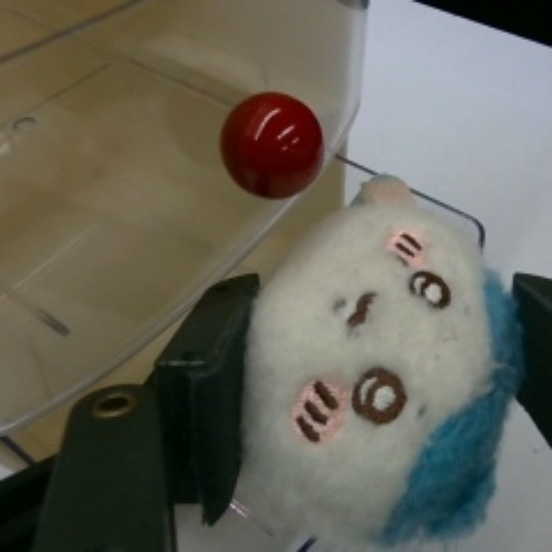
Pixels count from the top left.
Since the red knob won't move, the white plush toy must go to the left in the image to meet it.
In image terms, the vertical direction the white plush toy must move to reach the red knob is up.
